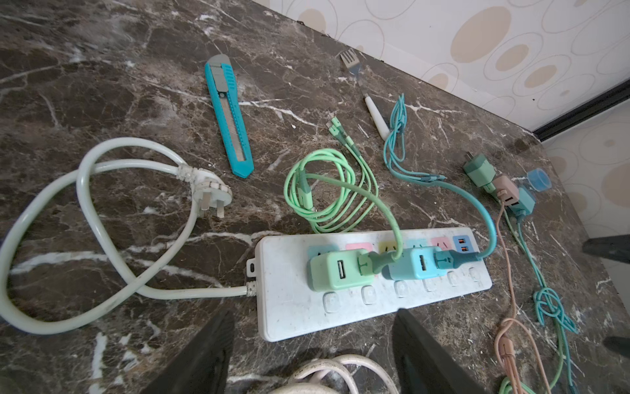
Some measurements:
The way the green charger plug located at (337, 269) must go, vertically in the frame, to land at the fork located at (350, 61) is up.
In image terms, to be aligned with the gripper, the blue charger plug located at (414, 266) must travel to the left.
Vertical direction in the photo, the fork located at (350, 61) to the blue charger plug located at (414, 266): down.
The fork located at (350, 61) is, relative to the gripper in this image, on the right.
